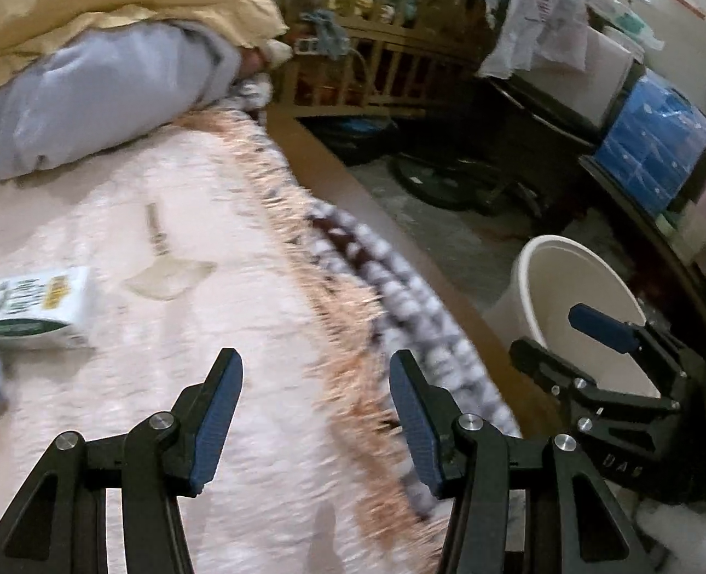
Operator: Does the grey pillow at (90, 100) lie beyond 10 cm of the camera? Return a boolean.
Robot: True
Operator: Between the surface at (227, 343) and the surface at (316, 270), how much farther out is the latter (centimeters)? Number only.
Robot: 4.6
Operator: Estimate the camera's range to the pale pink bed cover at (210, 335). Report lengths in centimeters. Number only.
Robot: 19.5
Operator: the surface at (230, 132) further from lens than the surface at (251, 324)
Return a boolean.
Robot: True
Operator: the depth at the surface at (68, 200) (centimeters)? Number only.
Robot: 24.2
